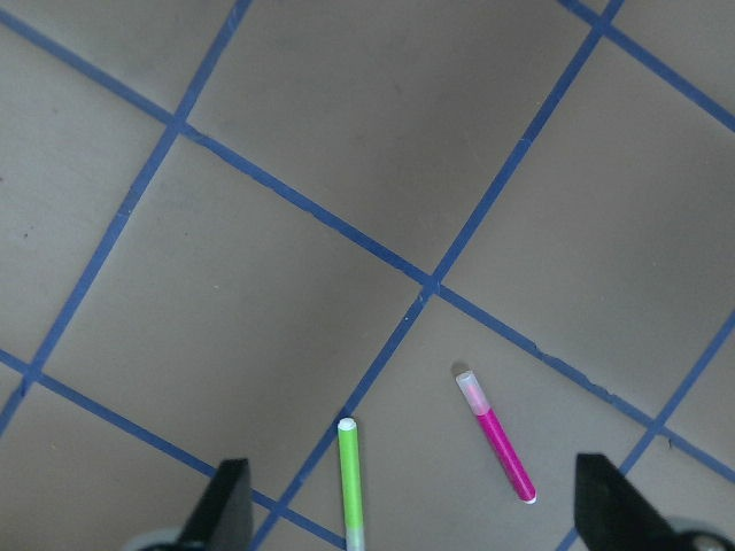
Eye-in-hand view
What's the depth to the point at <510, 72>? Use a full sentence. The depth of the point at <510, 72> is 41.5 cm.
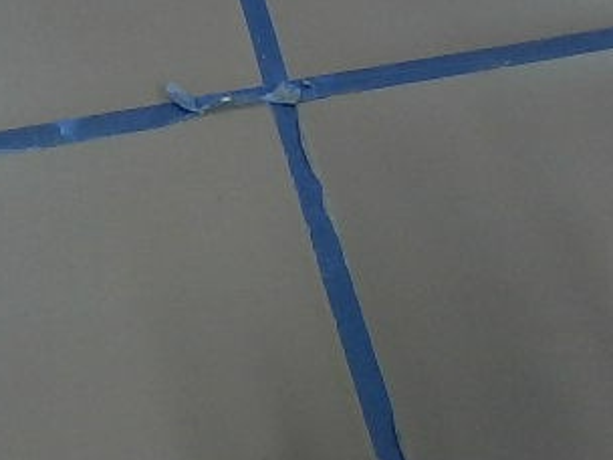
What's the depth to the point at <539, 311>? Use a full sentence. The depth of the point at <539, 311> is 32.7 cm.
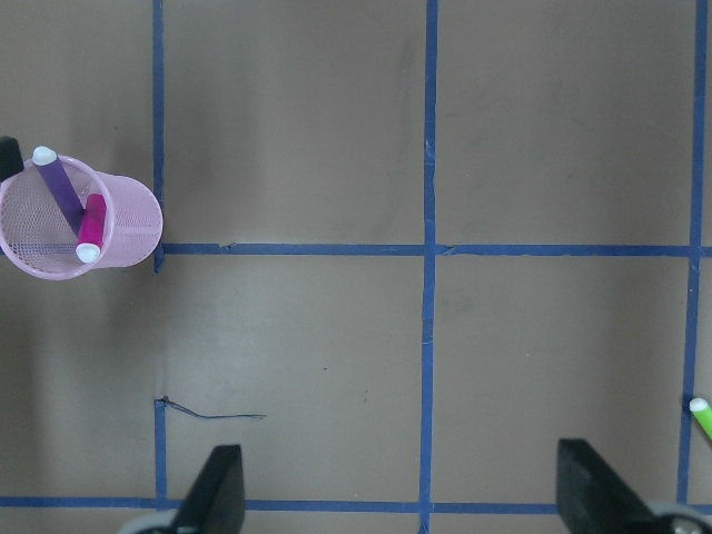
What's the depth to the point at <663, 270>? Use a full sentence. The depth of the point at <663, 270> is 46.6 cm.
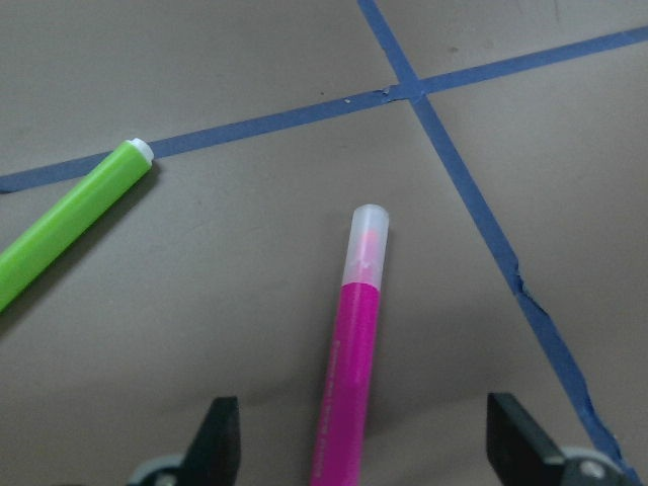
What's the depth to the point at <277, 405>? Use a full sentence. The depth of the point at <277, 405> is 17.4 cm.
